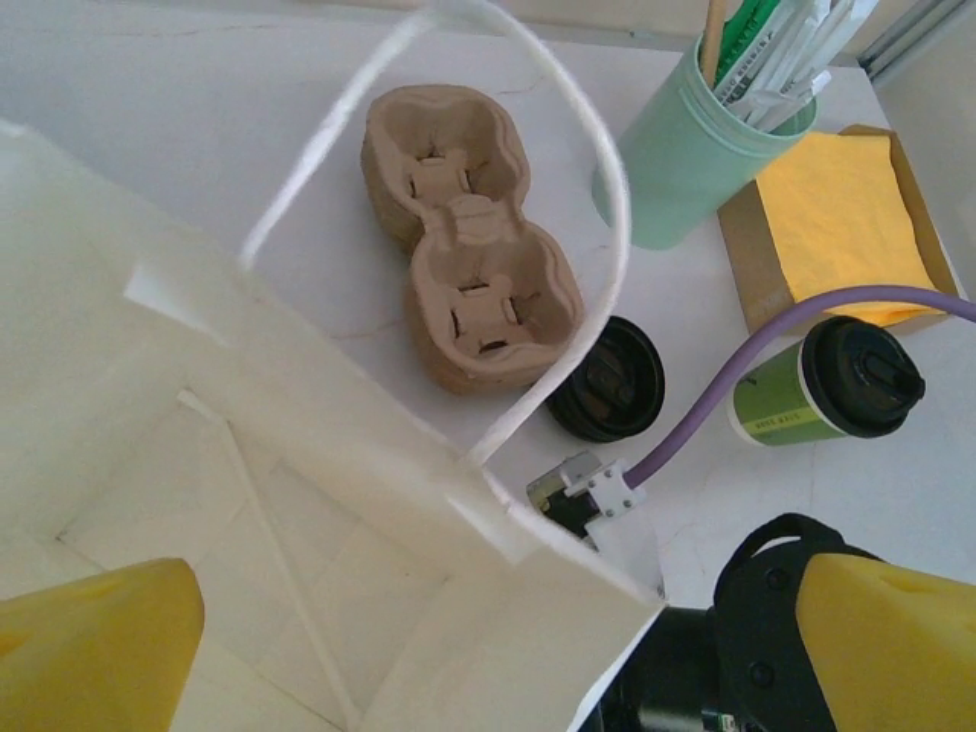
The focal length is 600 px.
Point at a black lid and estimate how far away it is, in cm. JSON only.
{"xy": [862, 377], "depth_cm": 40.3}
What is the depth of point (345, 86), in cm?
50.0
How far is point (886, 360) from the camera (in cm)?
41.3
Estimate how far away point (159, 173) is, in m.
0.43
